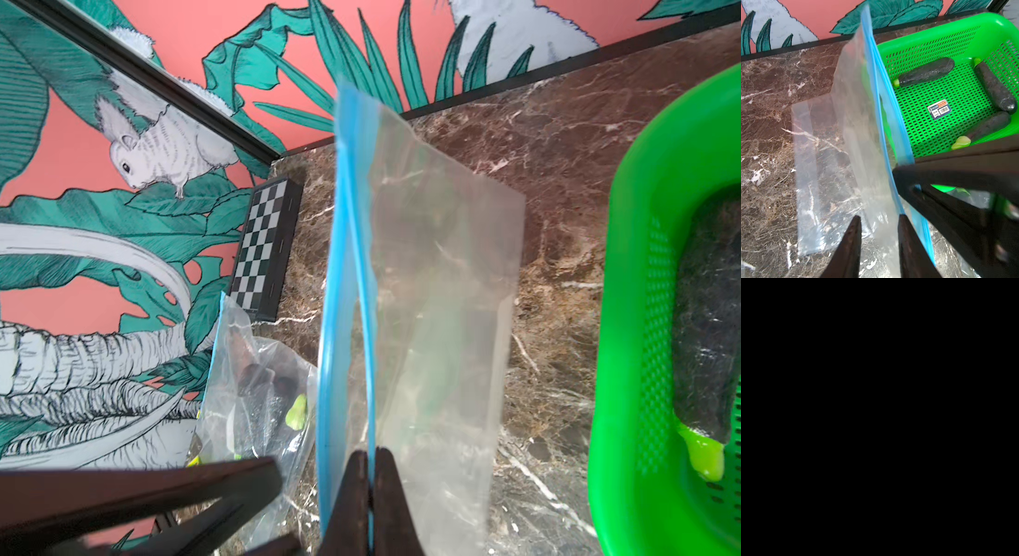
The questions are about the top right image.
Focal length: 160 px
In which lateral direction, left or right, does the green basket near <937, 37> sit relative to the gripper?
right
From the fingertips, how far forward (along the gripper axis) is the green basket near <937, 37>?
about 31.2 cm
Should the arm shift up or down, in the image from its camera, to be aimed at the green basket near <937, 37>?
up
